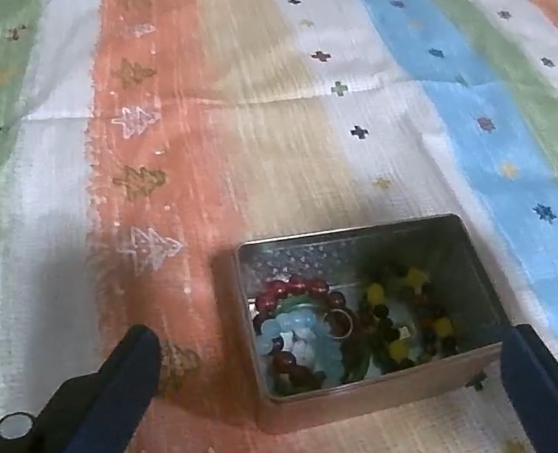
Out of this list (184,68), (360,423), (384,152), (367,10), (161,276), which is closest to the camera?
(360,423)

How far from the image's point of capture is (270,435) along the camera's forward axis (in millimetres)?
258

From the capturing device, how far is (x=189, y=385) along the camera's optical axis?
0.878 ft

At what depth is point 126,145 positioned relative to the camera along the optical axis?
37.3 centimetres

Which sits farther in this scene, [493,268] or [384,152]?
[384,152]

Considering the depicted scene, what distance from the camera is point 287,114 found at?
0.418 metres

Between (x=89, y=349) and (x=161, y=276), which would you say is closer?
(x=89, y=349)

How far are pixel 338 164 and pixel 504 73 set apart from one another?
27.5cm

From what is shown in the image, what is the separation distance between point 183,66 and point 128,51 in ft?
0.205

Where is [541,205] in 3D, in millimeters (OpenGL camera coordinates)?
(235, 18, -386)

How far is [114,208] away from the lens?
0.335m

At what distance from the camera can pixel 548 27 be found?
0.607 meters

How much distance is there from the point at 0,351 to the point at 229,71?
1.049 ft

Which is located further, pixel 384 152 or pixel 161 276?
pixel 384 152

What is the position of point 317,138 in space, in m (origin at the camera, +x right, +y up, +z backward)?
(0.032, 0.076, -0.405)

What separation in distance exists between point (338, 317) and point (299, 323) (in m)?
0.026

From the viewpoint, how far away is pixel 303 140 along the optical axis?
0.402 metres

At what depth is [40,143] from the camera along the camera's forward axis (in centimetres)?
36.3

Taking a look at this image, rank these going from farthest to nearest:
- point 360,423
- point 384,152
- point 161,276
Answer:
point 384,152
point 161,276
point 360,423

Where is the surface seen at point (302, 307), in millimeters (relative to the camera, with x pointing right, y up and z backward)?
(14, -51, -299)

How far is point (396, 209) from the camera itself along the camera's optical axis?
1.212ft

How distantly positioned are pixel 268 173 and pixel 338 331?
0.465 feet

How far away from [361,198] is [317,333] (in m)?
0.125
